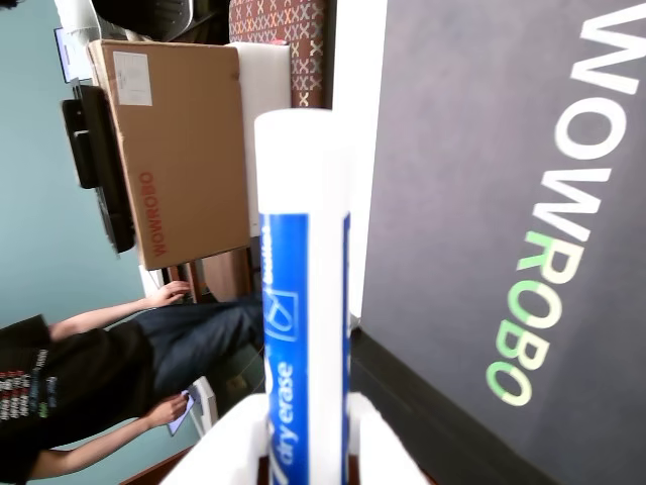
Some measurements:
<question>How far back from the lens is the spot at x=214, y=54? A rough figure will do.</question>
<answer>24 inches</answer>
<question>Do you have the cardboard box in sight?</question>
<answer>yep</answer>
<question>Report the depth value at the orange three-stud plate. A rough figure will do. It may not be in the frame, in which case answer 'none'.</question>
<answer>none</answer>
